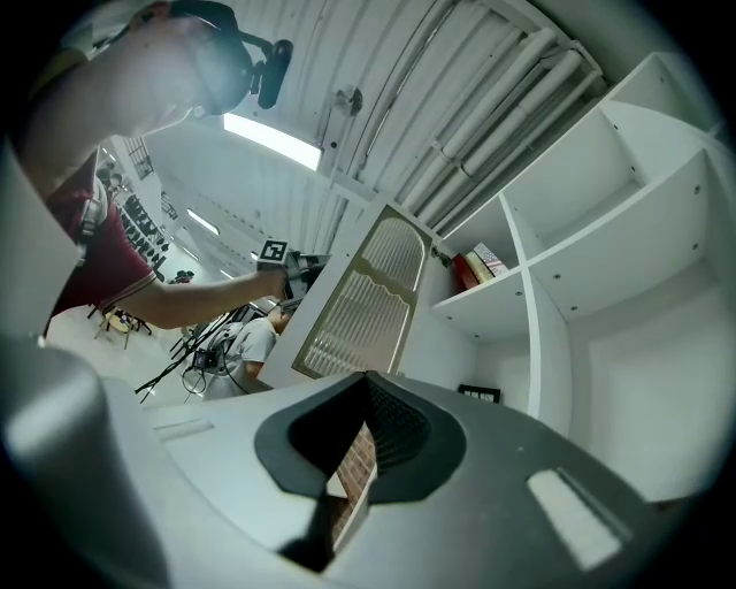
From the lens, the point at x=251, y=153 is about 152.9 centimetres away.
The distance from the point at x=357, y=188 to the point at x=400, y=362 is 156.7 centimetres.
The camera sees the point at x=523, y=334 at a depth of 36.4 centimetres.
